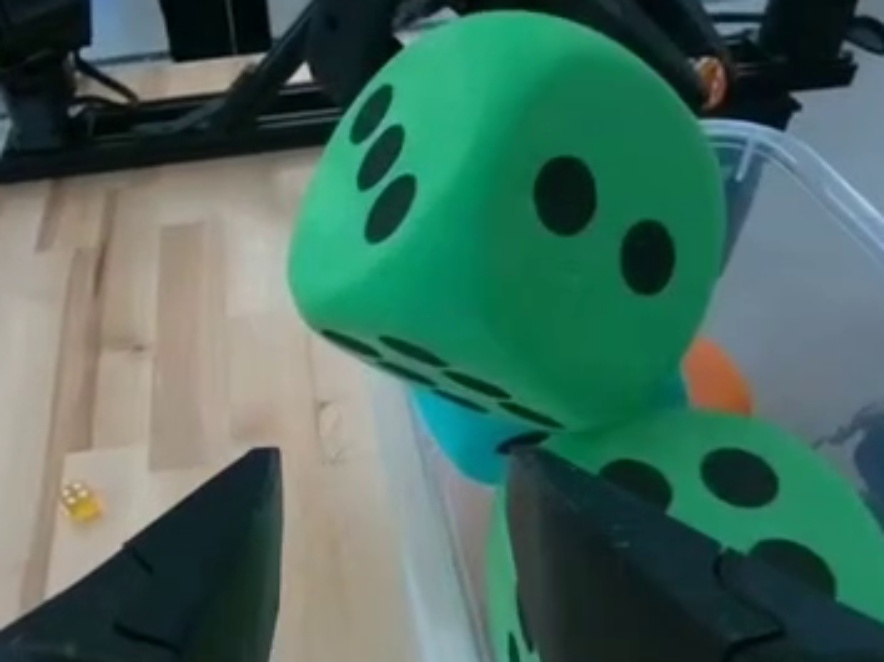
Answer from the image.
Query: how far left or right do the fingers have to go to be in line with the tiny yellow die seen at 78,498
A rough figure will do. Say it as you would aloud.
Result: five inches to the left
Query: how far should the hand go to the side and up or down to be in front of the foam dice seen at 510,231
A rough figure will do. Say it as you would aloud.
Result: one inch to the right, one inch up
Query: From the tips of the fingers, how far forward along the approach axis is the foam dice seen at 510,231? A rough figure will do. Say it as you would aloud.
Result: two inches
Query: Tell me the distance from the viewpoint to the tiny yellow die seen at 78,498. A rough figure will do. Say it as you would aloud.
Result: sixteen inches
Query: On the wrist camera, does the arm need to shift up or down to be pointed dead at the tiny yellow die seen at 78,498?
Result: down
